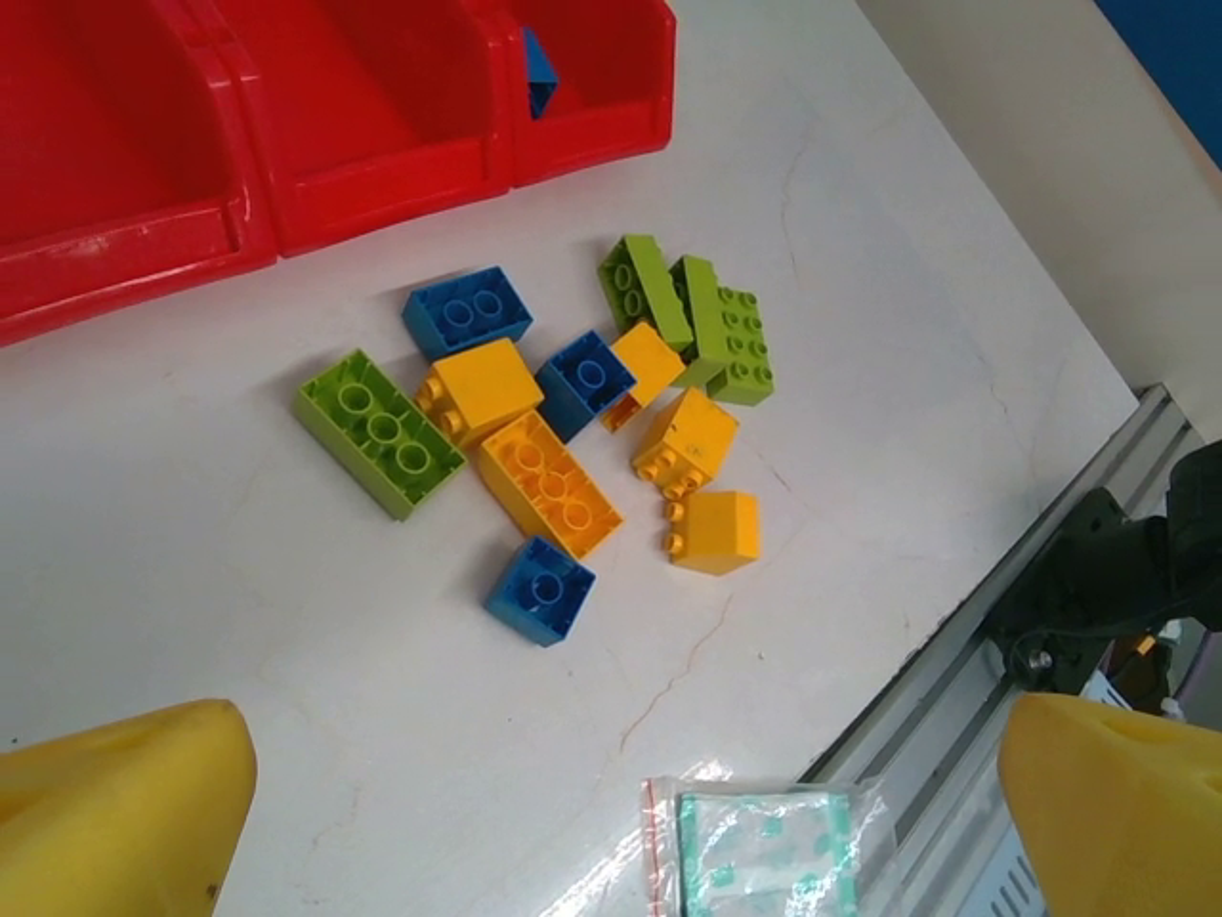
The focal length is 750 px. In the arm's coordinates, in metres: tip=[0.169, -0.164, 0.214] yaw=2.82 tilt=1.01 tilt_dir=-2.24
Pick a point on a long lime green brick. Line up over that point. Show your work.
Long lime green brick: pixel (354, 409)
Spot straight below the gripper: (342, 801)
Gap right in the picture ≈ -0.020 m
Gap up in the picture ≈ 0.142 m
Picture right, in the arm's axes = (cos(yaw), sin(yaw)) = (cos(2.82), sin(2.82)) = (-0.949, 0.316)
Picture up, in the arm's axes = (-sin(yaw), cos(yaw)) = (-0.316, -0.949)
Move = gap right × picture right + gap up × picture up = -0.020 × (-0.949, 0.316) + 0.142 × (-0.316, -0.949) = (-0.026, -0.141) m
New position = tip + move = (0.169, -0.164) + (-0.026, -0.141) = (0.143, -0.305) m
Distance to move = √((-0.026)² + (-0.141)²) = 0.143 m
Lined up already (within 0.02 m)? 0.143 ≥ 0.02, so no
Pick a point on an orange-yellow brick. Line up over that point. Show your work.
Orange-yellow brick: pixel (541, 486)
Spot straight below the gripper: (342, 801)
Gap right in the picture ≈ 0.059 m
Gap up in the picture ≈ 0.122 m
Picture right, in the arm's axes = (cos(yaw), sin(yaw)) = (cos(2.82), sin(2.82)) = (-0.949, 0.316)
Picture up, in the arm's axes = (-sin(yaw), cos(yaw)) = (-0.316, -0.949)
Move = gap right × picture right + gap up × picture up = 0.059 × (-0.949, 0.316) + 0.122 × (-0.316, -0.949) = (-0.095, -0.097) m
New position = tip + move = (0.169, -0.164) + (-0.095, -0.097) = (0.074, -0.261) m
Distance to move = √((-0.095)² + (-0.097)²) = 0.136 m
Lined up already (within 0.02 m)? 0.136 ≥ 0.02, so no
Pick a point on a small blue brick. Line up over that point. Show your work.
Small blue brick: pixel (468, 310)
Spot straight below the gripper: (342, 801)
Gap right in the picture ≈ 0.020 m
Gap up in the picture ≈ 0.197 m
Picture right, in the arm's axes = (cos(yaw), sin(yaw)) = (cos(2.82), sin(2.82)) = (-0.949, 0.316)
Picture up, in the arm's axes = (-sin(yaw), cos(yaw)) = (-0.316, -0.949)
Move = gap right × picture right + gap up × picture up = 0.020 × (-0.949, 0.316) + 0.197 × (-0.316, -0.949) = (-0.081, -0.181) m
New position = tip + move = (0.169, -0.164) + (-0.081, -0.181) = (0.088, -0.345) m
Distance to move = √((-0.081)² + (-0.181)²) = 0.198 m
Lined up already (within 0.02 m)? 0.198 ≥ 0.02, so no
